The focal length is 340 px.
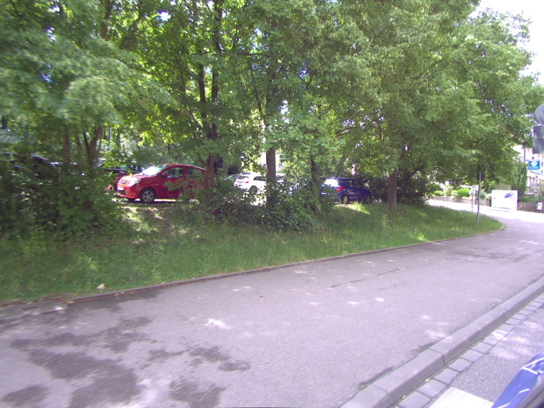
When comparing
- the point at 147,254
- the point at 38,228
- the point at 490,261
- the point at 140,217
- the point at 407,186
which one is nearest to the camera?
the point at 147,254

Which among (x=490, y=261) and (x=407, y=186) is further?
(x=407, y=186)

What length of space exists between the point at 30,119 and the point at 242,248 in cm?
469

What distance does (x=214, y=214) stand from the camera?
10448mm

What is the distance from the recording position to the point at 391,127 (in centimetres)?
1396

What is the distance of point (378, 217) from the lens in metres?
14.9

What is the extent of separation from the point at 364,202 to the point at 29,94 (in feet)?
54.1

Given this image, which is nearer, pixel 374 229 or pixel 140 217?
pixel 140 217

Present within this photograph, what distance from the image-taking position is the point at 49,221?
270 inches

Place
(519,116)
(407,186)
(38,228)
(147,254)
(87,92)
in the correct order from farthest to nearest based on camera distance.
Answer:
(407,186), (519,116), (38,228), (147,254), (87,92)

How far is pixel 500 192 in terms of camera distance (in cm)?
3337

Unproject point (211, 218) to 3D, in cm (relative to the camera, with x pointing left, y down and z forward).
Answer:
(178, 42, 997)

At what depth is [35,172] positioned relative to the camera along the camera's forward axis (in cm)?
773

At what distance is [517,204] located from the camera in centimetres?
3272

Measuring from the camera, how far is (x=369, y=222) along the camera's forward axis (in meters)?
13.6

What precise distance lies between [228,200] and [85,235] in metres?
4.42

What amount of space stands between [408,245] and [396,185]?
1151 centimetres

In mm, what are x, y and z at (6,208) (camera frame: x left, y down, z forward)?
(5405, 82, 6712)

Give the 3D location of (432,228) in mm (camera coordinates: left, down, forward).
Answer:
(-6228, 939, 13338)

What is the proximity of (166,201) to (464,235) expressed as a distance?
11391mm

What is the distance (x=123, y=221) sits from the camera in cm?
851

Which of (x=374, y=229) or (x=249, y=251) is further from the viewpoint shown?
(x=374, y=229)

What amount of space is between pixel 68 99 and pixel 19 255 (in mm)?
3959
